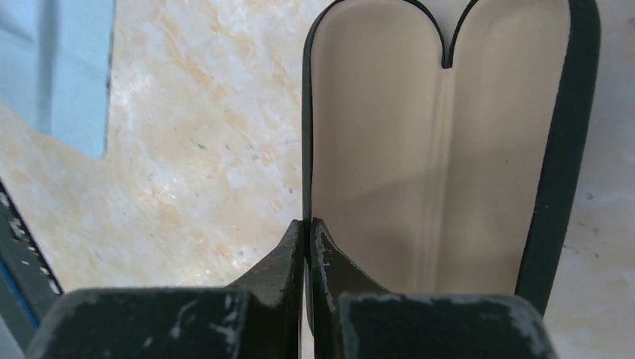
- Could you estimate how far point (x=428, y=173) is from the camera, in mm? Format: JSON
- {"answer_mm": 150}
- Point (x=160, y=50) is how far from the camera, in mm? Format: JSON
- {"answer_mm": 192}
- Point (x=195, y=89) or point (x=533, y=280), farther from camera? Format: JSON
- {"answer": "point (x=195, y=89)"}
